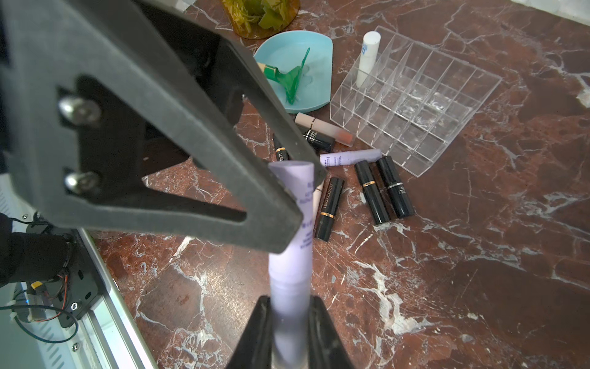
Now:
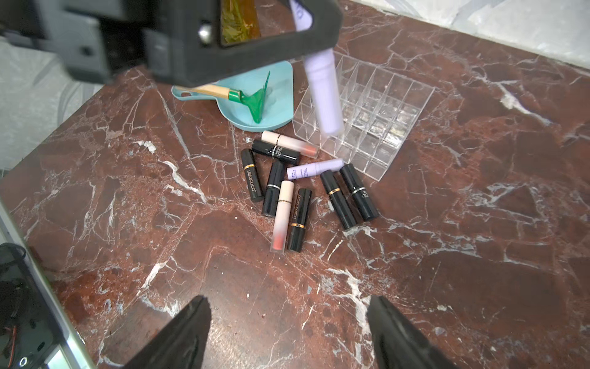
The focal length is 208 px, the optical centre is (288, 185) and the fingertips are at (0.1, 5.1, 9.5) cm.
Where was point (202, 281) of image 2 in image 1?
[230, 257]
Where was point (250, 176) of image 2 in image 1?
[281, 160]
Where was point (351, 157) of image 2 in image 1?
[390, 148]
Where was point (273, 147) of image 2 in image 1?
[307, 131]
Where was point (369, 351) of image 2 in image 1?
[389, 346]
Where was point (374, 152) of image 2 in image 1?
[417, 146]
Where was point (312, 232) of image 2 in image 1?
[340, 223]
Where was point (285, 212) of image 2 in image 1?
[315, 200]
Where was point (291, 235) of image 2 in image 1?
[319, 223]
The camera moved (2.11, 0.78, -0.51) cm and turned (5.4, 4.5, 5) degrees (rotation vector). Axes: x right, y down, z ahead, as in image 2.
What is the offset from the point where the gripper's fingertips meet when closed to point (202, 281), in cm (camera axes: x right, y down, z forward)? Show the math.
Same point in image 1: (230, 257)
Lens distortion: small
Corrected for the turn = (230, 257) rotated by (-5.4, -4.5, -5) degrees = (217, 288)
Parallax in x = 217 - 202 = 15 px
Pixels from centre = 217 - 288 = -71 px
Depth = (focal length * move right - pixels from centre * move ahead) / parallax = (208 * 2.11 - (-71) * (-0.51)) / 15 = (438.88 - 36.21) / 15 = 402.67 / 15 = 26.8 cm
Right of the camera: about -11.0 cm
Down from the camera: about 11.5 cm
From the fingertips = (right, down, depth) - fingertips = (-11.0, 11.5, 26.8) - (0.1, 5.1, 9.5) = (-11.1, 6.4, 17.3) cm
Between the fingers? no
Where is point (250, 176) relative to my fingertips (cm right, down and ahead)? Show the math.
Same point in image 1: (281, 160)
Lens distortion: small, but non-square pixels can throw off triangulation
Depth by eye: about 30.3 cm
Right of the camera = (x - centre x) * depth / focal length = (250 - 288) * 30.3 / 208 = -5.5 cm
Down from the camera = (y - centre y) * depth / focal length = (176 - 185) * 30.3 / 208 = -1.3 cm
From the fingertips = (right, down, depth) - fingertips = (-5.5, -1.3, 30.3) - (0.1, 5.1, 9.5) = (-5.6, -6.4, 20.8) cm
Between the fingers? no
